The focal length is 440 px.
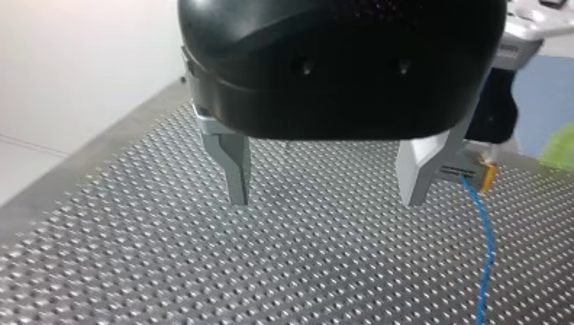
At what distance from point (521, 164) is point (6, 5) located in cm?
158.9

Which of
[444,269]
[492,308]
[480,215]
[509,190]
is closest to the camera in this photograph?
[492,308]

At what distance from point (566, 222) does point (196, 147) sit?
559 millimetres

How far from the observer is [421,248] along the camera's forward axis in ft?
1.785

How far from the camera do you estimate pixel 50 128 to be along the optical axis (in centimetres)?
169.3

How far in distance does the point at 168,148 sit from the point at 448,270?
414mm

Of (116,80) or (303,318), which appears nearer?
(303,318)

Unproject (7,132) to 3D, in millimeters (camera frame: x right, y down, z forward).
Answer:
(-1095, -116, 1751)

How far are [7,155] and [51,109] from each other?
274 mm

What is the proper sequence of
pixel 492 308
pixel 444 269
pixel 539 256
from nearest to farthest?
pixel 492 308 < pixel 444 269 < pixel 539 256

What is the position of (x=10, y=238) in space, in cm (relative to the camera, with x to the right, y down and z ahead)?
(-28.3, 7.8, 45.4)

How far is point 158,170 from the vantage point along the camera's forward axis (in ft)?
1.958

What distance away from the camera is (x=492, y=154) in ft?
1.252

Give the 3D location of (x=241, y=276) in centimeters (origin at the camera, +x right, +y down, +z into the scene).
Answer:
(-4.8, 11.9, 45.9)

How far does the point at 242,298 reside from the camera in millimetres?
434

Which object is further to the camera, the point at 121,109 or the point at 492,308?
the point at 121,109

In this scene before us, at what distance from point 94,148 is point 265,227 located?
27.4 cm

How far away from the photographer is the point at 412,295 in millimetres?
471

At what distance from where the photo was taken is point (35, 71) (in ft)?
5.163

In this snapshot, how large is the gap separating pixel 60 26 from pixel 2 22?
0.223 meters

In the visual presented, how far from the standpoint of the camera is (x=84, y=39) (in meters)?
1.466

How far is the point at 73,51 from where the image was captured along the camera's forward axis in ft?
4.912

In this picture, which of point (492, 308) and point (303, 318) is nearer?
point (303, 318)
